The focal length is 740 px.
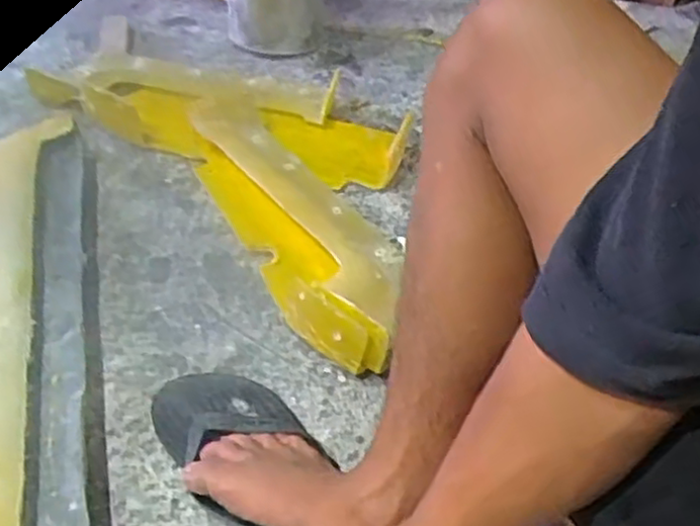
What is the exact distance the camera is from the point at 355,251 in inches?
34.67

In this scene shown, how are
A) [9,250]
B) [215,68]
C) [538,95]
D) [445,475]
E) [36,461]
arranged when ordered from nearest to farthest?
[445,475] → [538,95] → [36,461] → [9,250] → [215,68]

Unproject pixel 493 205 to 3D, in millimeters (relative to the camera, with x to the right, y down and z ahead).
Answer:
(102, -41, 529)

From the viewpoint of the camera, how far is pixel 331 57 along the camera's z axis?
135.5cm

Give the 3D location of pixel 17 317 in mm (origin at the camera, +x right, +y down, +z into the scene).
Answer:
(-335, 54, 745)

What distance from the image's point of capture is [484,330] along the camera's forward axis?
0.534 metres

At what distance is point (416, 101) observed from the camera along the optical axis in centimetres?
115.8

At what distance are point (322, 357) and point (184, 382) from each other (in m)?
0.146

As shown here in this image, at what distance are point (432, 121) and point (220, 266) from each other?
0.452m

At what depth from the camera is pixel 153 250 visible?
0.903 meters

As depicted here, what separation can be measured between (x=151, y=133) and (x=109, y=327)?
0.331 meters

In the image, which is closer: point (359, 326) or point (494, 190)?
point (494, 190)

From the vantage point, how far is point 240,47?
4.213 ft

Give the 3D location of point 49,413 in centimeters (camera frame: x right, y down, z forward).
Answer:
(-29.2, 14.6, 71.7)

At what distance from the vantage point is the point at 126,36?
51.87 inches

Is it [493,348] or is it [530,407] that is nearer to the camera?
[530,407]

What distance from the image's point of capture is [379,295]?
828mm

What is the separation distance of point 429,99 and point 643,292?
0.232 meters

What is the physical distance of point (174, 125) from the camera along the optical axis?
102.0 cm

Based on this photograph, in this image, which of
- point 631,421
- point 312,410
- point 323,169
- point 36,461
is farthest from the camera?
point 323,169

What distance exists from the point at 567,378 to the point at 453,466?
0.348ft

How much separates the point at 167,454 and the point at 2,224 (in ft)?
1.291

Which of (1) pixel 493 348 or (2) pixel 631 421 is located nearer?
(2) pixel 631 421
